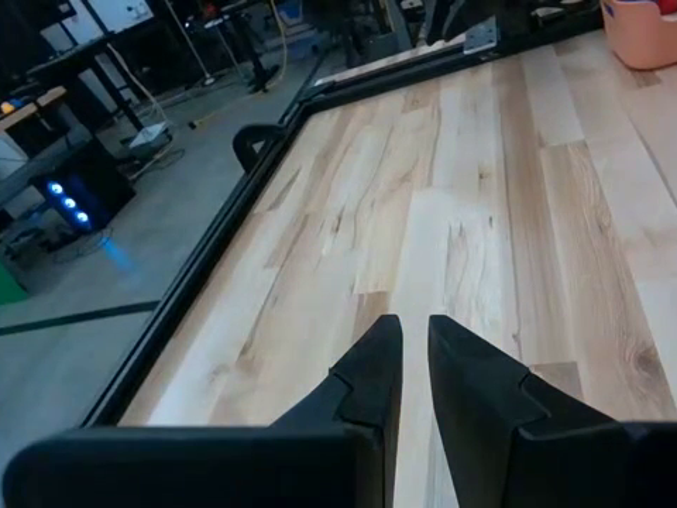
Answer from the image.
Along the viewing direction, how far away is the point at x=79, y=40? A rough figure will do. 434cm
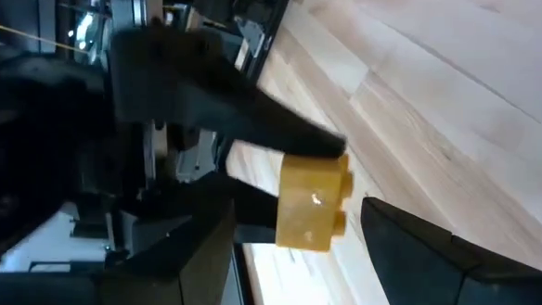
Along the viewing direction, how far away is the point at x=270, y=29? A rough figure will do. 58cm
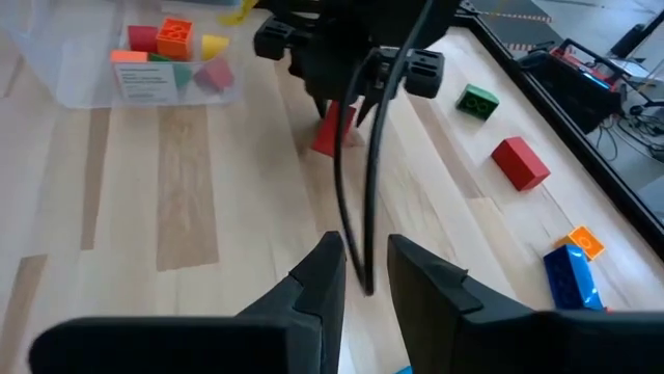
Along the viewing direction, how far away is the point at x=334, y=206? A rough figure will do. 33cm
